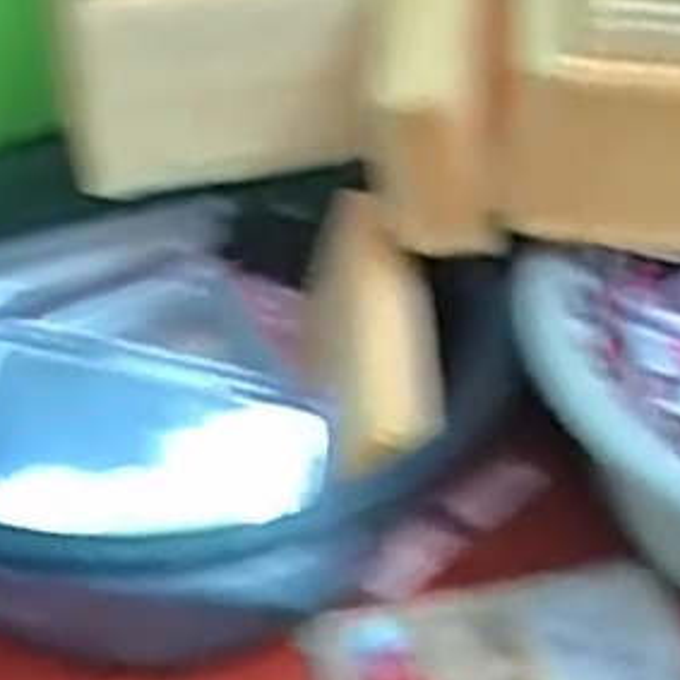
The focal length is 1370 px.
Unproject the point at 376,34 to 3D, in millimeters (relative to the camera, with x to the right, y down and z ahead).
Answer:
(14, -120, 533)

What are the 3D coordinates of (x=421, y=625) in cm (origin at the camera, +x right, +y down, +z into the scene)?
(2.9, 10.4, 50.1)

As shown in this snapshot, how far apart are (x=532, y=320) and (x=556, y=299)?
15 mm

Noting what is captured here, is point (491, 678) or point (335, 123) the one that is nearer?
point (491, 678)

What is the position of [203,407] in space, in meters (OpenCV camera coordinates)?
(-0.055, 0.027, 0.544)

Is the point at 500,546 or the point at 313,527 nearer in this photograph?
the point at 313,527

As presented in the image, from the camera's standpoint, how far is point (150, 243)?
1.819ft

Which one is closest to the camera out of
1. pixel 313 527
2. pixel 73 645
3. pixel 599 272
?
pixel 313 527

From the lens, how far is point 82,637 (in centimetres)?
48.3

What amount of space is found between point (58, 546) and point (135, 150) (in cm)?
19.1

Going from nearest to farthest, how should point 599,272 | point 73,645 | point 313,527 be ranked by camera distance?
point 313,527, point 73,645, point 599,272

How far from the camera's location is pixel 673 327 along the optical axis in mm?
506

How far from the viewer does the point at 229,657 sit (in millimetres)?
494

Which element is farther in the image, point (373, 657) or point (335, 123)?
point (335, 123)

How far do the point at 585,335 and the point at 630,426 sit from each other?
39mm

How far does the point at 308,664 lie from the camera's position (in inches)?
19.40

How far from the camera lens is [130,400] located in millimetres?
536

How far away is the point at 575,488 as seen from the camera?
1.839 feet

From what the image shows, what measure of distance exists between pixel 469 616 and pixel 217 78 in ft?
0.743

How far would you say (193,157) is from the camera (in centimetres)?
55.3

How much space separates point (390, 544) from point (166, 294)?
0.466 feet

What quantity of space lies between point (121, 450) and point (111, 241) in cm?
8.9

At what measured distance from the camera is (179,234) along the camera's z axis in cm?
55.7
